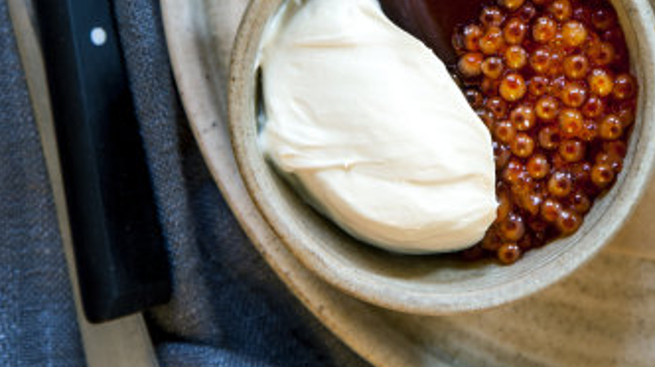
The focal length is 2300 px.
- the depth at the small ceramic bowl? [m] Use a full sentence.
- The distance from the camera to the small ceramic bowl comes out to 0.469m.
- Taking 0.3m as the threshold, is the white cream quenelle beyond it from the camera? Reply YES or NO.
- YES
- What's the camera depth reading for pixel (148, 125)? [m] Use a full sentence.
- The depth of pixel (148, 125) is 0.502m.
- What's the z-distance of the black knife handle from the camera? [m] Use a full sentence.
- The distance between the lens and the black knife handle is 0.502m.
